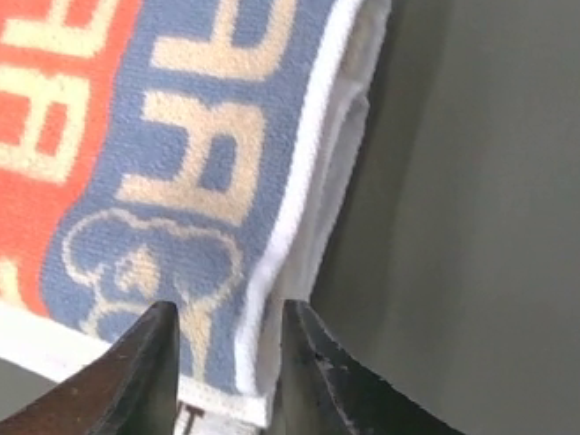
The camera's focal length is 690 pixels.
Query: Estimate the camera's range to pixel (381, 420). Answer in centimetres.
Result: 8.6cm
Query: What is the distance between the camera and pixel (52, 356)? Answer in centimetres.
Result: 22.0cm
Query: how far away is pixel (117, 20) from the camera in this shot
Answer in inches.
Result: 8.0in
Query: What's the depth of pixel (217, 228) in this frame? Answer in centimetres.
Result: 18.1cm
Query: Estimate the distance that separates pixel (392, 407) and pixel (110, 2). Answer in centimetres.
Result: 16.0cm
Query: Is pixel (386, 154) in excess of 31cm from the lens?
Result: no
